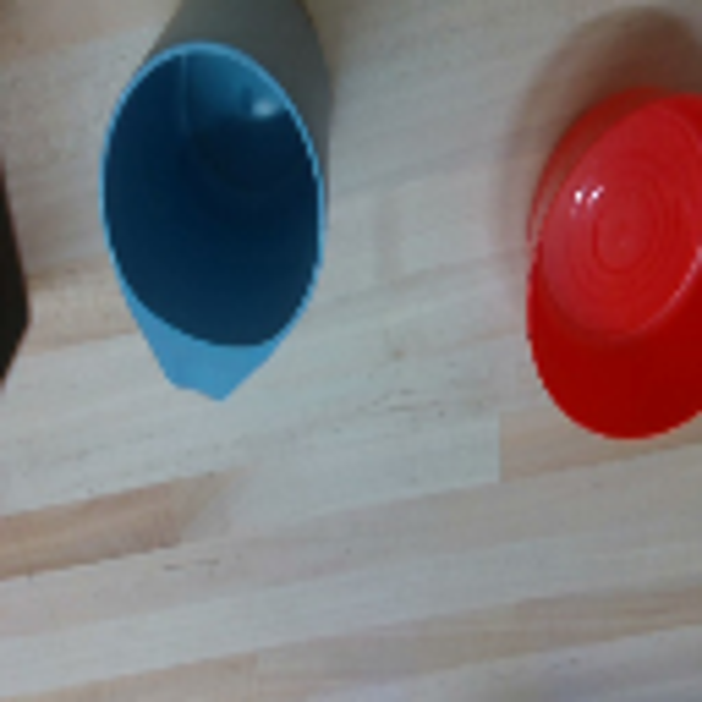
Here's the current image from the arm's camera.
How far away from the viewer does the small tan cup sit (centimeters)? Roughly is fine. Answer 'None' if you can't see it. None
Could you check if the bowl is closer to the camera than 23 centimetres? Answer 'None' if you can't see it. no
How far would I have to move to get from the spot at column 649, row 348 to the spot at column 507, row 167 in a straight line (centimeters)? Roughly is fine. 11 centimetres
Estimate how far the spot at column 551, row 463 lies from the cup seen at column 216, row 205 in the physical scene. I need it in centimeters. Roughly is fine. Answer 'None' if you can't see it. 21 centimetres
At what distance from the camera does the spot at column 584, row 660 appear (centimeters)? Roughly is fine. 44 centimetres
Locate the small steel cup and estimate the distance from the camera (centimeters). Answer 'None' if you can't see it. None
